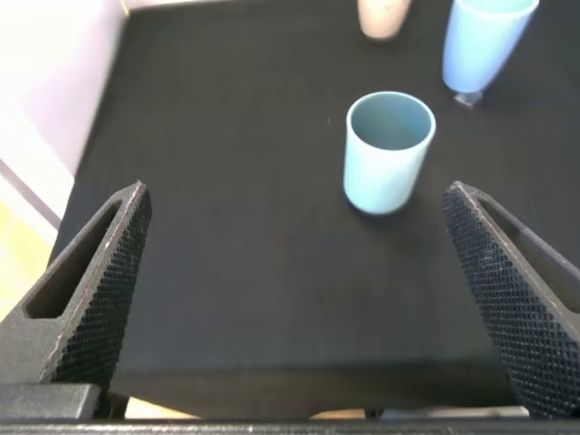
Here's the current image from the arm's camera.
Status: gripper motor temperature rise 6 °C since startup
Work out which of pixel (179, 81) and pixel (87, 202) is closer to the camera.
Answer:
pixel (87, 202)
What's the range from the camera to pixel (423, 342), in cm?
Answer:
32.2
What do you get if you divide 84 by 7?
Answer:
Dividing 84 by 7 gives 12.
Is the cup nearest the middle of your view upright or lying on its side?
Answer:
It is standing upright.
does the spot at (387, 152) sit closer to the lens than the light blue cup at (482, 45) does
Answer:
Yes.
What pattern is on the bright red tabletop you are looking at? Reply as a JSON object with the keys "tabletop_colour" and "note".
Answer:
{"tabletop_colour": "black", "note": "The tabletop is not bright red; it is a plain dark surface with no clear pattern."}
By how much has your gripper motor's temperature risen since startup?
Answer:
It has risen by 6 °C since startup.
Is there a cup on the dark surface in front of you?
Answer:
Yes, there is a cup on the dark surface.
